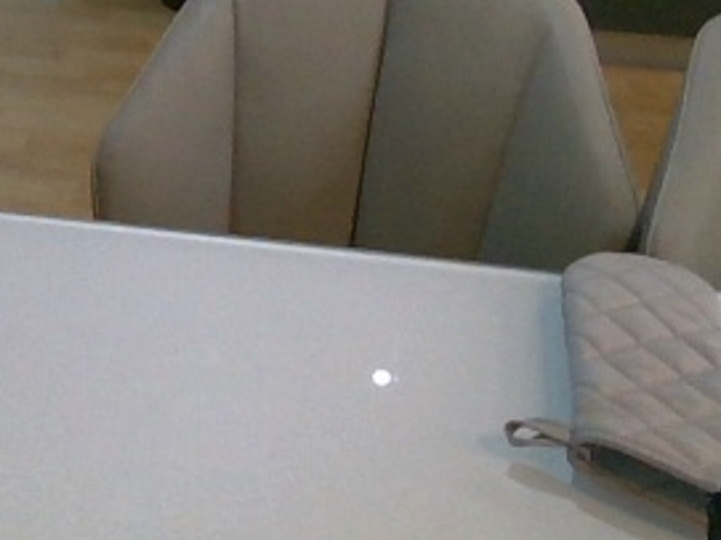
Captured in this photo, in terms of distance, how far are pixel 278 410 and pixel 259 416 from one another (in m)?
0.013

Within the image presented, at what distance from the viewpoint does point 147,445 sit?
2.053ft

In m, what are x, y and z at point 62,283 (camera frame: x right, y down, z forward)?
(-0.221, 0.010, 0.767)

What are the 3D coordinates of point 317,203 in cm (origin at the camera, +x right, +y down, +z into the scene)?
(-4.3, -6.4, 103.9)

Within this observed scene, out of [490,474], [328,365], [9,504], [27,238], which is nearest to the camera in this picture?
[9,504]

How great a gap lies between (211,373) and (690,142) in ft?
1.536

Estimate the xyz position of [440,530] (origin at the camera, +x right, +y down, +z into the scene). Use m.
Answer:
(0.042, 0.142, 0.595)

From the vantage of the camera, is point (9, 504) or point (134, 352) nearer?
point (9, 504)

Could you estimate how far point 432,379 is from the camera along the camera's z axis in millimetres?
715

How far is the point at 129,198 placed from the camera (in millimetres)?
937

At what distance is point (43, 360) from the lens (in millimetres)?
682

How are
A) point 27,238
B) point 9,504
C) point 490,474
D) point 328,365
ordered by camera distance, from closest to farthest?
point 9,504
point 490,474
point 328,365
point 27,238

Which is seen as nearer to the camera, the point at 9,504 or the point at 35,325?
the point at 9,504

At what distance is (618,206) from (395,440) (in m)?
0.368

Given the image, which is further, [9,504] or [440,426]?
[440,426]

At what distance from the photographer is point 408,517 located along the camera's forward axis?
60.0cm

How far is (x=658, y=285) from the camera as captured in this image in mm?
781

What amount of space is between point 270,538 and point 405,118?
0.528 metres

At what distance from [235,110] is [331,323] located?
0.309 meters

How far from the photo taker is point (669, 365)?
2.311ft

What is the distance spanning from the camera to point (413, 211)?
1.030 m

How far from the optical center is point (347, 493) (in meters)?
0.610

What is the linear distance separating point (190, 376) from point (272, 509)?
13.0 centimetres
